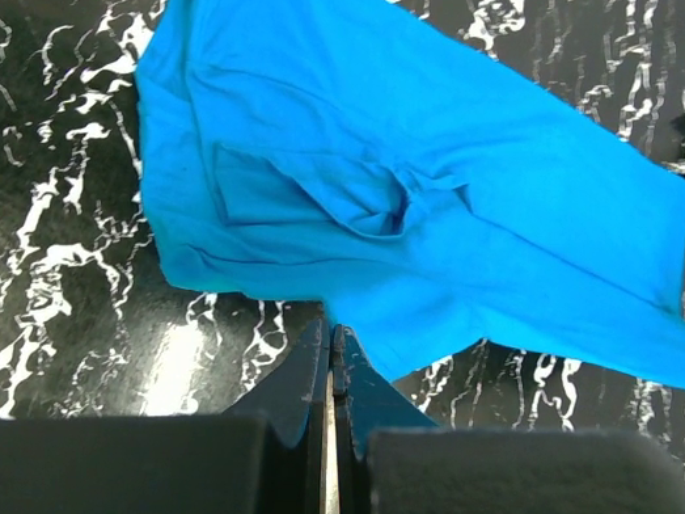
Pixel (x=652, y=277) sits 583 mm from the camera.
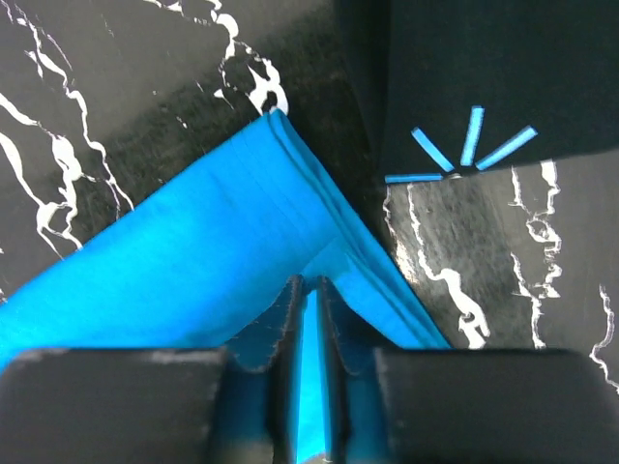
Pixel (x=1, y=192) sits 194 mm from the camera.
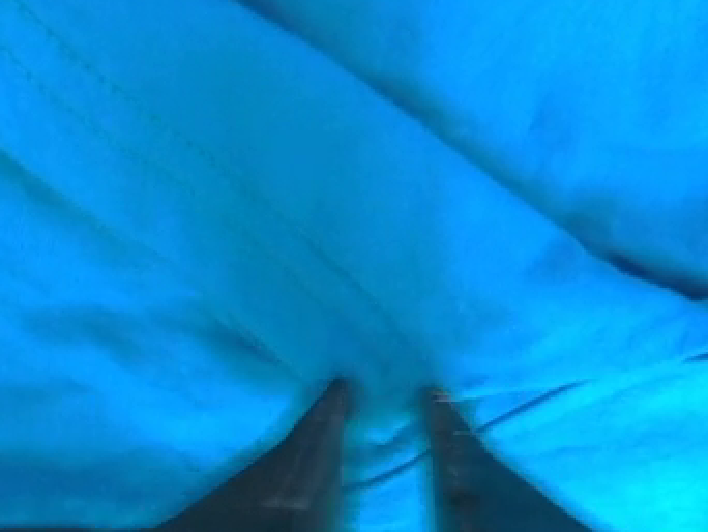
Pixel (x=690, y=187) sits 158 mm from the camera.
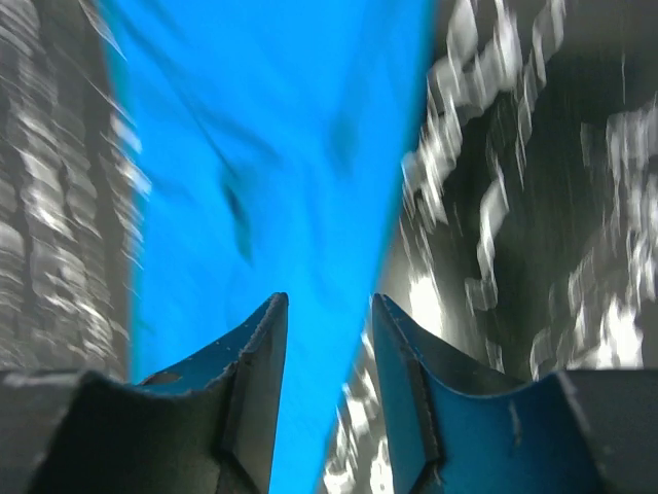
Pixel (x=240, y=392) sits 75 mm from the camera.
